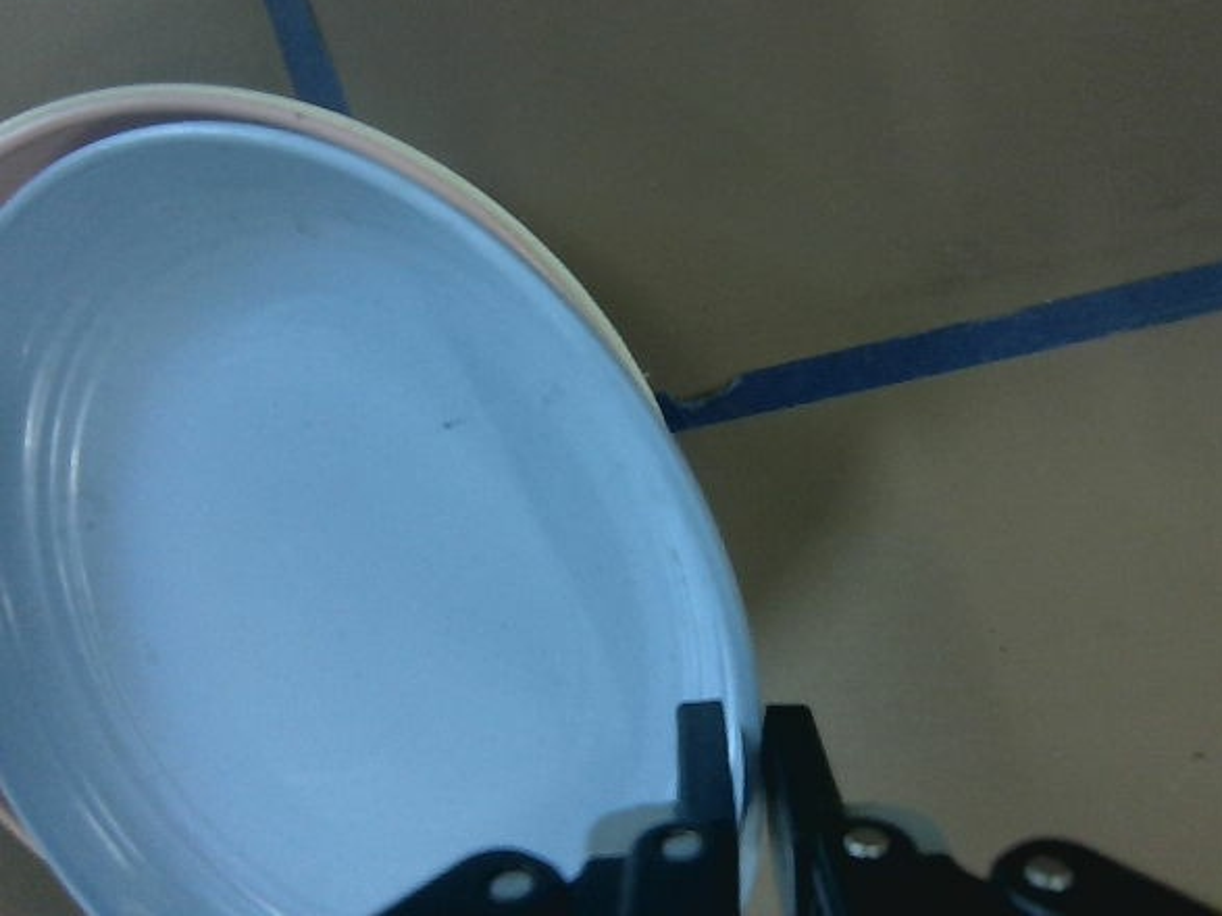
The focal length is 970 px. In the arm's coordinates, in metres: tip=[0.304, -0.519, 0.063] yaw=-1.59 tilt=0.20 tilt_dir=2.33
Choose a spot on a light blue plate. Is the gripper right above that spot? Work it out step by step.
Light blue plate: at (367, 592)
Where the gripper would land: (741, 764)
Error right in the picture ~ -0.084 m
Error up in the picture ~ 0.007 m
Picture right, in the arm's axes = (cos(yaw), sin(yaw)) = (cos(-1.59), sin(-1.59)) = (-0.019, -1.000)
Picture up, in the arm's axes = (-sin(yaw), cos(yaw)) = (1.000, -0.019)
Move = error right * picture right + error up * picture up = -0.084 * (-0.019, -1.000) + 0.007 * (1.000, -0.019) = (0.009, 0.084) m
Goal = tip + move = (0.304, -0.519) + (0.009, 0.084) = (0.313, -0.435) m
Distance to move = sqrt(0.009**2 + 0.084**2) = 0.084 m
Lined up (within 0.02 m)? 0.084 >= 0.02, so no
